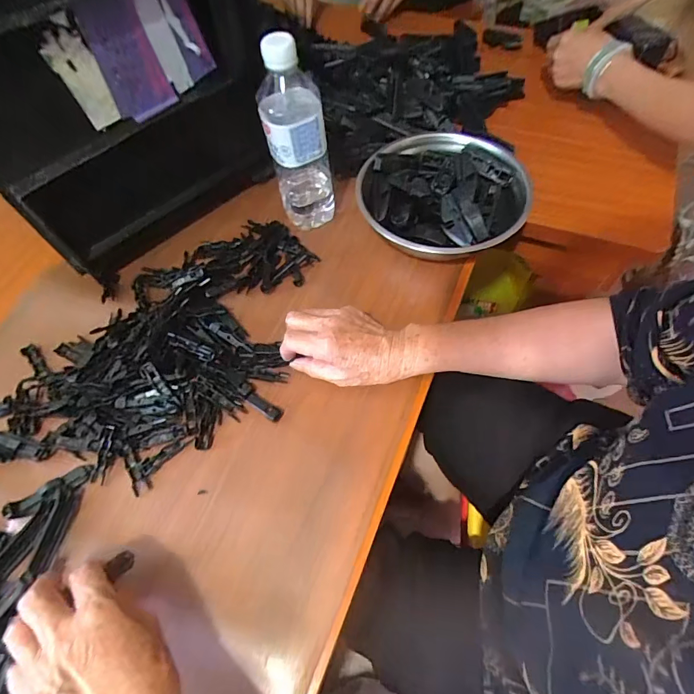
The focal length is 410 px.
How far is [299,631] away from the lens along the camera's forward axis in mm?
335

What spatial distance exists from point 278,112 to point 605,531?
18.08 inches

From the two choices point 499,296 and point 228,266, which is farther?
point 499,296

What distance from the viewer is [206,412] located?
16.67 inches

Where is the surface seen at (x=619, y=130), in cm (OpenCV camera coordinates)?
(40.0, -31.8, 60.3)

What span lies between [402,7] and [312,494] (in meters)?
1.005

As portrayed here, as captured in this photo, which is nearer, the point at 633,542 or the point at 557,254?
the point at 633,542

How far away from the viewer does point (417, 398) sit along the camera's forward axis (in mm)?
413

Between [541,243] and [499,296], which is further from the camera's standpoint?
[499,296]

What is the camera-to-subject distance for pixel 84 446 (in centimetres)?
40.9

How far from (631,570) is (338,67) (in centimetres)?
68.3

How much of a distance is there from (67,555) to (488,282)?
2.637 ft

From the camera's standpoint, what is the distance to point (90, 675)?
260 millimetres

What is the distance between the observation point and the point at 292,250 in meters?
0.520

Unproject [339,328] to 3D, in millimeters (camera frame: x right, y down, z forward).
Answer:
(-7, -18, 400)

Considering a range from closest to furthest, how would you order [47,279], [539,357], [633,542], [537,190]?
[633,542], [539,357], [47,279], [537,190]

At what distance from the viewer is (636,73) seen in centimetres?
56.0

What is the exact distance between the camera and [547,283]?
0.672 metres

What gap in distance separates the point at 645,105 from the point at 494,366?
1.565 feet

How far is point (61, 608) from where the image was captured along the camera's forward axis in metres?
0.285

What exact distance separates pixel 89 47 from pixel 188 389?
0.321 meters

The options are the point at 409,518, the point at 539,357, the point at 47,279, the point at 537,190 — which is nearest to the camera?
the point at 539,357

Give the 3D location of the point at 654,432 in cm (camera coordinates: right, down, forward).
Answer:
(21.8, 6.1, 29.2)
